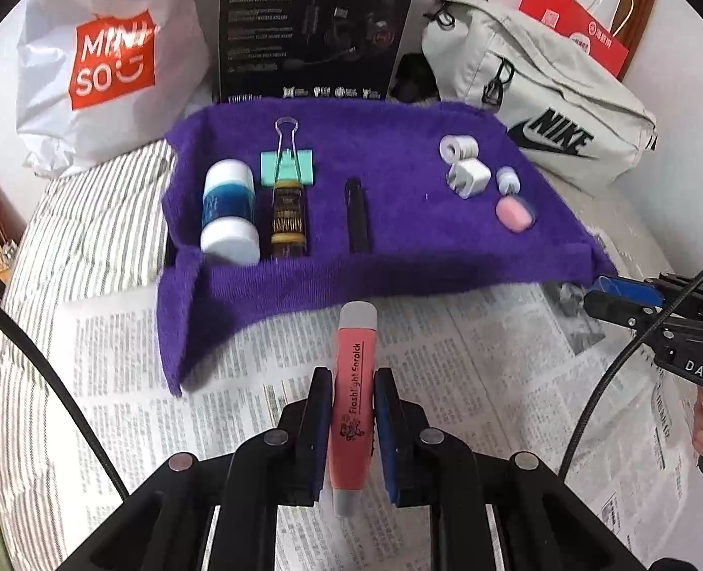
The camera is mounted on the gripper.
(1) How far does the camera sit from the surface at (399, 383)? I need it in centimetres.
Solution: 16.6cm or so.
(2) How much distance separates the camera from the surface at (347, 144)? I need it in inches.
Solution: I'd say 11.0in.
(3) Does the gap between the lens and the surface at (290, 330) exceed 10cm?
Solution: yep
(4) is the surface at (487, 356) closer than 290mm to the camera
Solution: yep
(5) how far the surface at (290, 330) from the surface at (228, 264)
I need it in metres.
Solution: Close to 0.052m.
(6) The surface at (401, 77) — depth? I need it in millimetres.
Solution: Somewhere near 399mm.
